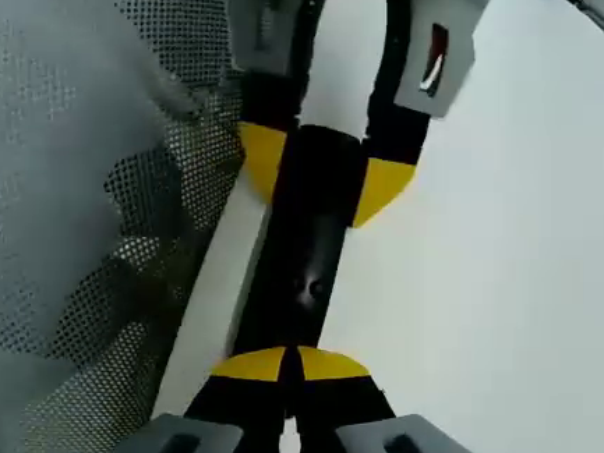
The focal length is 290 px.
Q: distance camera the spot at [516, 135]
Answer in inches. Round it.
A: 7 in
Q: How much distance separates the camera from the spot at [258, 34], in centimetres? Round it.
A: 9 cm
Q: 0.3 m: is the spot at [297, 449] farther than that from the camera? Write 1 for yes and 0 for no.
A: 0
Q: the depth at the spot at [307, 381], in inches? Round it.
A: 3 in
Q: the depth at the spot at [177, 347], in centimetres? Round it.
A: 13 cm
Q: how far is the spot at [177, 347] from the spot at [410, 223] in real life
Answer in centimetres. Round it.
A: 14 cm
